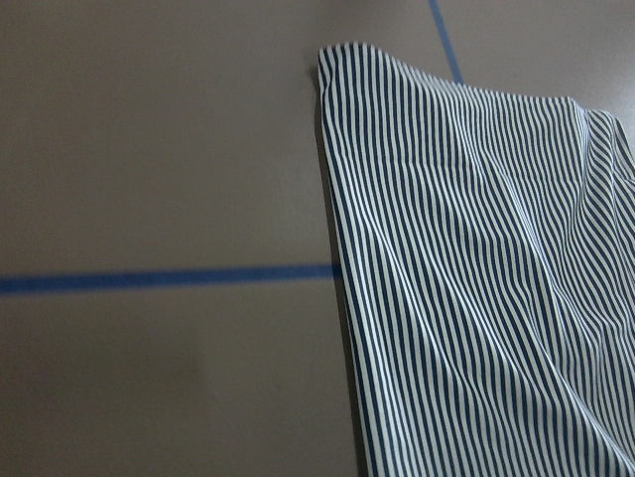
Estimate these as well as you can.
**Question:** From this vantage point, how far off is the surface at (222, 151)?
**Answer:** 288 millimetres

**Question:** Compute the depth of the surface at (196, 79) in camera coordinates.
**Answer:** 299 millimetres

**Question:** How far is it from the surface at (222, 151) over to the surface at (526, 49)?
**Answer:** 334 millimetres

**Question:** please estimate depth for the surface at (119, 366)
**Answer:** 226 millimetres

**Question:** For the log: distance between the surface at (196, 80) and the surface at (42, 173)?
**Answer:** 110 millimetres

